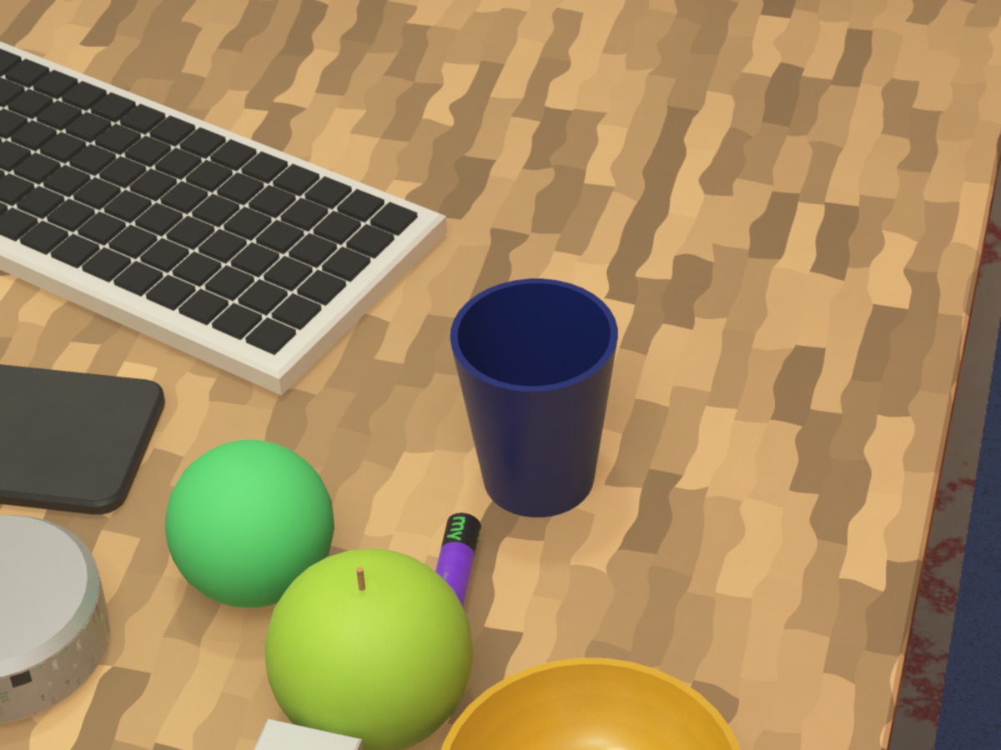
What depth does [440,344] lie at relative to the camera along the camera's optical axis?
1033 millimetres

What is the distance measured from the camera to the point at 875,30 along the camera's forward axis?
1.198m

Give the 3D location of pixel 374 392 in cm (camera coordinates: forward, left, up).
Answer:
(101.1, 5.6, -0.8)

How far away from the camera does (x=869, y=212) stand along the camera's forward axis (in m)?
1.090

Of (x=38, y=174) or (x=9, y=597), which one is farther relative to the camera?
(x=38, y=174)

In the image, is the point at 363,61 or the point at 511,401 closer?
the point at 511,401

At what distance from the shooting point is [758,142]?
1.132 m

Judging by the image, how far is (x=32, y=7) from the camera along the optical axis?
1.240m

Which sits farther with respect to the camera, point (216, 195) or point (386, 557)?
point (216, 195)

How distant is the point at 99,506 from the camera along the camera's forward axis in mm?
957

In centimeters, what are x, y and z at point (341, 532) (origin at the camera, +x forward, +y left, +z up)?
(95.1, 6.6, -6.5)

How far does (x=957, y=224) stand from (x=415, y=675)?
15.65 inches

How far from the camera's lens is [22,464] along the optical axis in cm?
97.5

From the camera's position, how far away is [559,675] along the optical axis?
0.858 meters

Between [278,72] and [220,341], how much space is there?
22.2 cm

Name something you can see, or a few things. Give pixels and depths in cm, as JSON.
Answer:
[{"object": "cup", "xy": [535, 423], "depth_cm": 90.5}]

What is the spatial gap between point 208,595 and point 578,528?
156 mm

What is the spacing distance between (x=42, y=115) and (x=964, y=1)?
48.3 cm
